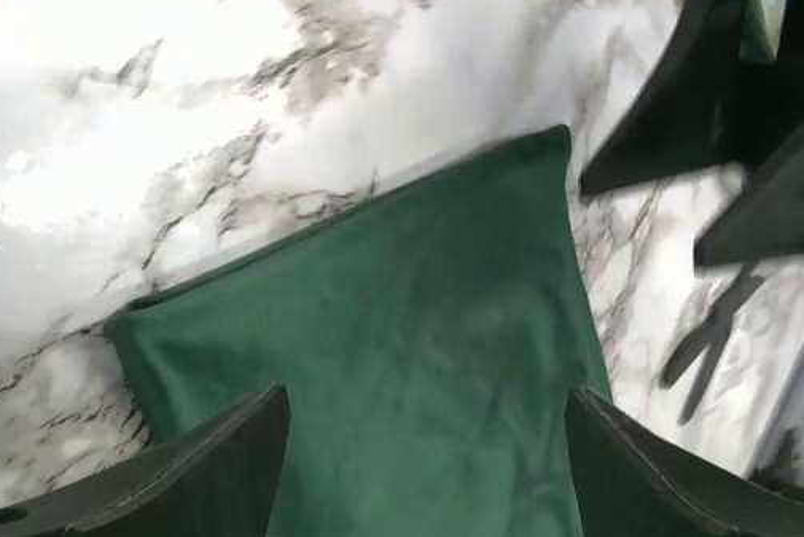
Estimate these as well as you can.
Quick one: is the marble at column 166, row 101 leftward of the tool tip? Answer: Yep.
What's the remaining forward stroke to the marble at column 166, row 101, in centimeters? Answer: 9.2 cm.
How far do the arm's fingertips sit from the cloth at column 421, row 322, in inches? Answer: 4.6 in.
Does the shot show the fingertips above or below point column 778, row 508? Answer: Above.
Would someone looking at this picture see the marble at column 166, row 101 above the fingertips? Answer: Yep.
